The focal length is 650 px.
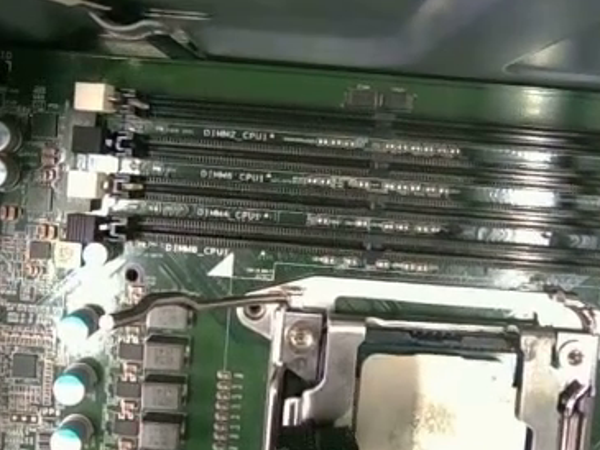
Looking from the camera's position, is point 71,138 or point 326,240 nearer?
point 71,138

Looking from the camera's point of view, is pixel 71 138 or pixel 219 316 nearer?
pixel 71 138

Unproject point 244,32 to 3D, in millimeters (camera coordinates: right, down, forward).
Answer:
(-14, -47, 156)

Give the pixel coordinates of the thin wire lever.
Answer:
(189, 303)

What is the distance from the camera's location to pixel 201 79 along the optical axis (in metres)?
0.165

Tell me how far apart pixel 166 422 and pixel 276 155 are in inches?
2.91

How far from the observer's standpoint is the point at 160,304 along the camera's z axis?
0.536 feet

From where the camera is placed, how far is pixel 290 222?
169mm

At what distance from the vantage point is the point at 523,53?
142mm

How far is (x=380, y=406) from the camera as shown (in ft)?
0.545

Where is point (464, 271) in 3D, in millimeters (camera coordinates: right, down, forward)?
(43, 12, 171)

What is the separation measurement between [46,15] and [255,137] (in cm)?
5.8

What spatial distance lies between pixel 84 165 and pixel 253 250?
48mm

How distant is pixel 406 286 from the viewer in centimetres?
17.1

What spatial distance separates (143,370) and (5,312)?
1.56 inches

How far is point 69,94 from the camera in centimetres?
16.5

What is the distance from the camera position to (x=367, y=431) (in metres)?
0.166
